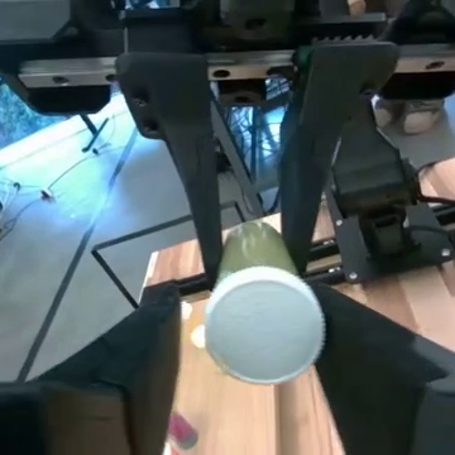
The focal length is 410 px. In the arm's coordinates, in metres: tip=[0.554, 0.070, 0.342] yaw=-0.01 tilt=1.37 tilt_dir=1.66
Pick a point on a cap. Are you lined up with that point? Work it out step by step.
Cap: pixel (263, 325)
Where the gripper would land if lowered straight down: (241, 302)
Error right in the image: about 0.007 m
Error up in the image: about -0.020 m
Image right, in the arm's axes = (cos(yaw), sin(yaw)) = (cos(-0.01), sin(-0.01)) = (1.000, -0.010)
Image up, in the arm's axes = (-sin(yaw), cos(yaw)) = (0.010, 1.000)
Move = error right * image right + error up * image up = 0.007 * (1.000, -0.010) + (-0.020) * (0.010, 1.000) = (0.007, -0.020) m
Target = tip + move = (0.554, 0.070) + (0.007, -0.020) = (0.561, 0.050) m
Distance to move = sqrt(0.007^2 + (-0.020)^2) = 0.021 m
Lined up (within 0.02 m)? 0.021 >= 0.02, so no
